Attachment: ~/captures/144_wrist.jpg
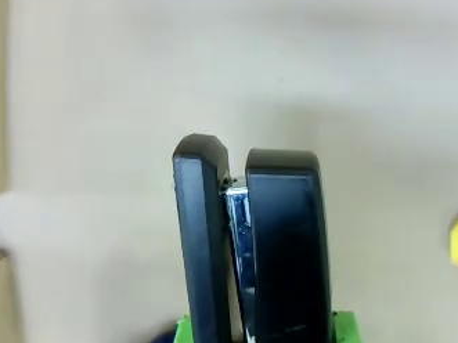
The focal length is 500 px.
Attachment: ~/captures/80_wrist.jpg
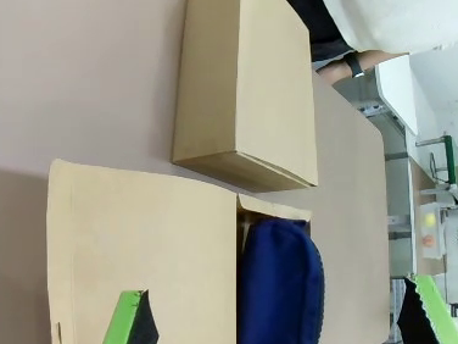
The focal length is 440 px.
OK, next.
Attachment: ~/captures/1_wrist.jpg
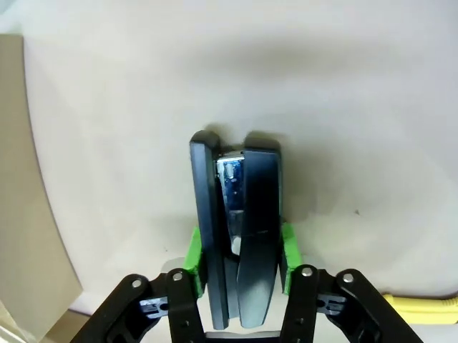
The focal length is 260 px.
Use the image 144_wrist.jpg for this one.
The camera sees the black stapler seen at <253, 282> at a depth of 12.1 cm.
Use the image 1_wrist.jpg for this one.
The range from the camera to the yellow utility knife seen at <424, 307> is 14.4 cm.
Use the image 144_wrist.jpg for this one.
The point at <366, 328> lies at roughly 23.7 cm from the camera.
